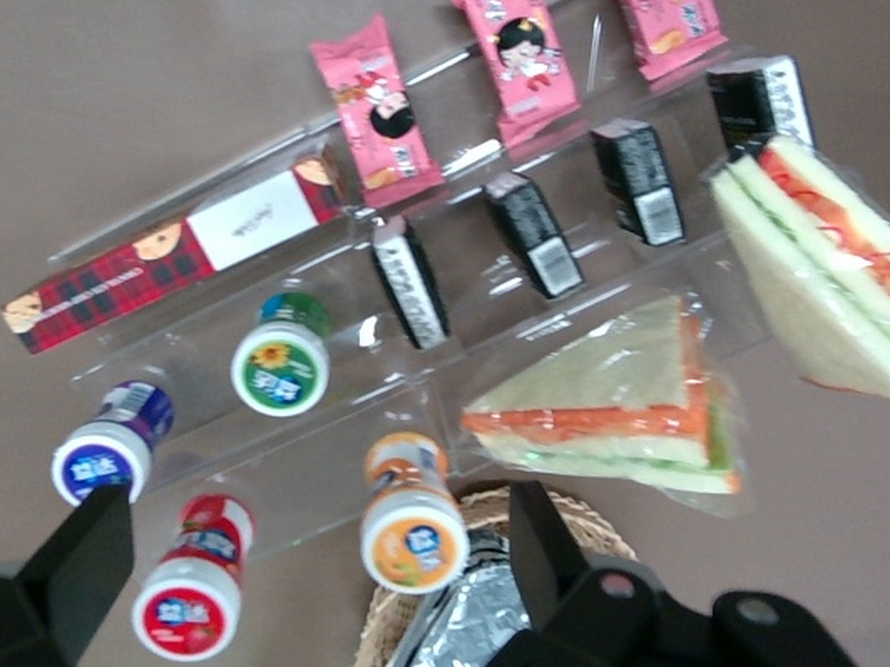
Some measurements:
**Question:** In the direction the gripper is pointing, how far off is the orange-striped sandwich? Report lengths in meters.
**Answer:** ~0.167m

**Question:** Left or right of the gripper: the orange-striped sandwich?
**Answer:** right

